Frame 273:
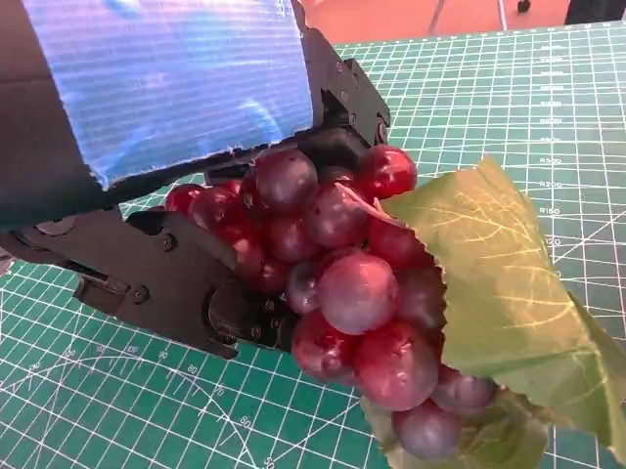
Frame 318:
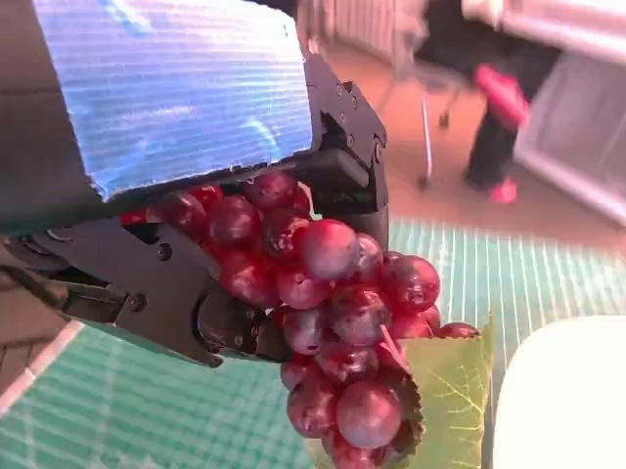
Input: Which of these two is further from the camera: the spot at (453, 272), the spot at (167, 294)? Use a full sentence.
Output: Depth comparison of the spot at (453, 272) and the spot at (167, 294): the farther is the spot at (453, 272).
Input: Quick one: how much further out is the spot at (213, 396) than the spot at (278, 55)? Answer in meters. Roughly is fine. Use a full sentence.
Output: Compared with the spot at (278, 55), the spot at (213, 396) is farther from the lens by 0.18m.
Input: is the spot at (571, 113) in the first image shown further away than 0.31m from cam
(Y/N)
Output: N.
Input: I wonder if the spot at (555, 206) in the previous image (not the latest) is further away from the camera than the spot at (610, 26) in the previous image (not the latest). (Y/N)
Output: N.
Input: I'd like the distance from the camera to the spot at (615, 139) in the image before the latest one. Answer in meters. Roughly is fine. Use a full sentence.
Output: The distance between the lens and the spot at (615, 139) in the image before the latest one is 0.18m.
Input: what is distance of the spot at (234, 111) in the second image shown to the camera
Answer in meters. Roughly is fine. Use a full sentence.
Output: The camera is separated from the spot at (234, 111) in the second image shown by 0.06m.
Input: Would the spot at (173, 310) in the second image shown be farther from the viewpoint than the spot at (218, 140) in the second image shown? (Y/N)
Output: Y.
